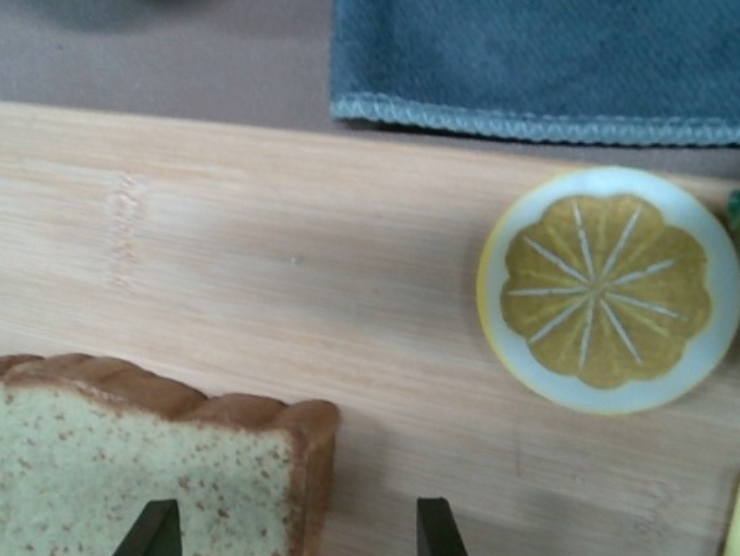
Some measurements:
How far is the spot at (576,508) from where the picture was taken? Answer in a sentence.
It's about 16.5 cm away.
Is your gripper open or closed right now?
It is open.
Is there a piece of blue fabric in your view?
Yes, there is a piece of blue fabric at the top.
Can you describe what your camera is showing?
A slice of bread and a lemon slice, possibly toys, rest on a light wooden board, with a blue cloth behind it and two dark gripper tips at the bottom edge.
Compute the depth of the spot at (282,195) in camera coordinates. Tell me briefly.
About 17.7 cm from the camera.
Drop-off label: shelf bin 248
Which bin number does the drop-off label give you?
The label gives bin number 248.
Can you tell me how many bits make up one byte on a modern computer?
Eight bits.
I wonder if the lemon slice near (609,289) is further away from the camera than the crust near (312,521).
No.
